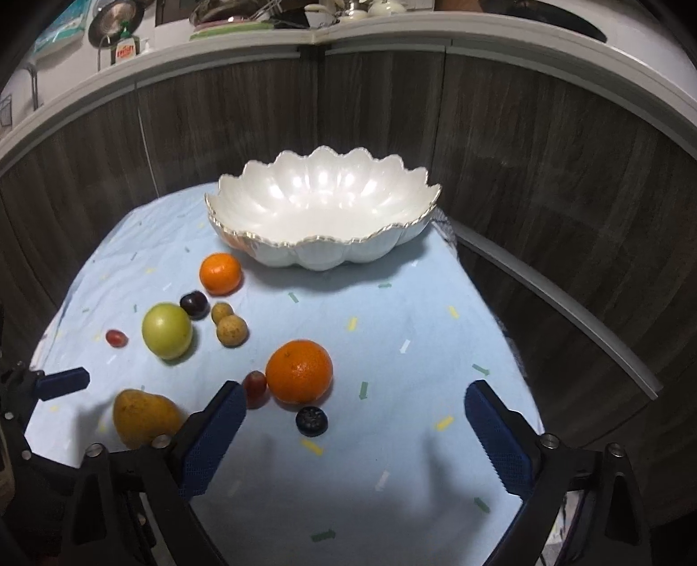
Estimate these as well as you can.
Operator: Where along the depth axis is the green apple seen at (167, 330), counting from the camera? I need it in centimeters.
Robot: ~19 cm
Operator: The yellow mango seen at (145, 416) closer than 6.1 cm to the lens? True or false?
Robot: false
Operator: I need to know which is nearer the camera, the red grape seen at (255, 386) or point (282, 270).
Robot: the red grape seen at (255, 386)
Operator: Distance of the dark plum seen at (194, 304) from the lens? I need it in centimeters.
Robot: ~23 cm
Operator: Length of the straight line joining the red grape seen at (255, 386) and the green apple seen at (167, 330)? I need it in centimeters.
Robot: ~9 cm
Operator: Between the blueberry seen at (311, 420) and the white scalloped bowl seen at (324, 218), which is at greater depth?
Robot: the white scalloped bowl
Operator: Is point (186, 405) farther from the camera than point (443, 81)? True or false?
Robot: false
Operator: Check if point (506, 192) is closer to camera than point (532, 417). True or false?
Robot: false
